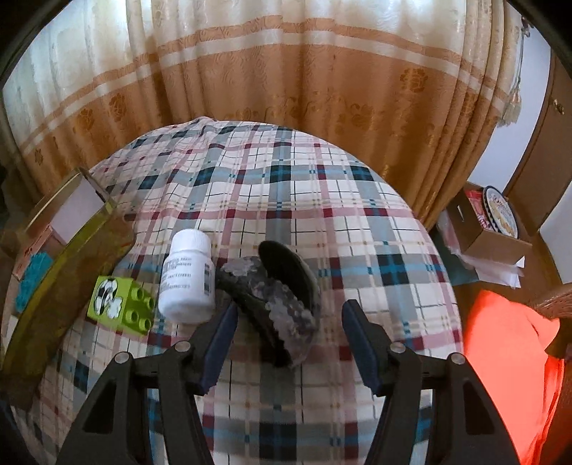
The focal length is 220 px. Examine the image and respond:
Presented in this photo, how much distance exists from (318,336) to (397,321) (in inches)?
2.00

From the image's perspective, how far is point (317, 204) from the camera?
0.182 metres

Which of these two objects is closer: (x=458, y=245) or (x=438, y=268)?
(x=438, y=268)

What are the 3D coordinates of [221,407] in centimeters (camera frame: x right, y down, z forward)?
(-3.9, 9.3, 9.8)

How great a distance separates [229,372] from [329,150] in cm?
23.1

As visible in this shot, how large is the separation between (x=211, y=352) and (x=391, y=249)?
5.40 inches

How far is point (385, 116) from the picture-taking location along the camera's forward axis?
47.0cm

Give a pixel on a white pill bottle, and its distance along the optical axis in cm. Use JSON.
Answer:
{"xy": [188, 275], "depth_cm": 11.5}

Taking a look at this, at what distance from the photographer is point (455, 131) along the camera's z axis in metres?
0.394

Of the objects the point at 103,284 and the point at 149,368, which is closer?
the point at 149,368

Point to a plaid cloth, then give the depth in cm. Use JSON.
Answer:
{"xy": [286, 186], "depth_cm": 19.8}

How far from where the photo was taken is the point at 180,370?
61 mm

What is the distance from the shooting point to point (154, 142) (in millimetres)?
266

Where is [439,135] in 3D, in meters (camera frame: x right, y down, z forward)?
(0.389, -0.286, 0.414)

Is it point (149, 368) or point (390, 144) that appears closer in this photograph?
point (149, 368)

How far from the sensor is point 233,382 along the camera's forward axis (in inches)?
4.27

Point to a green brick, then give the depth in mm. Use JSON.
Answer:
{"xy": [122, 304], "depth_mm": 104}

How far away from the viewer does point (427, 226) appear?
70.1cm

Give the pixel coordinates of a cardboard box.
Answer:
(493, 229)

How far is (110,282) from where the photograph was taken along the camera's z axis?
0.112m

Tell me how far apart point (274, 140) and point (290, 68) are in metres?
0.259
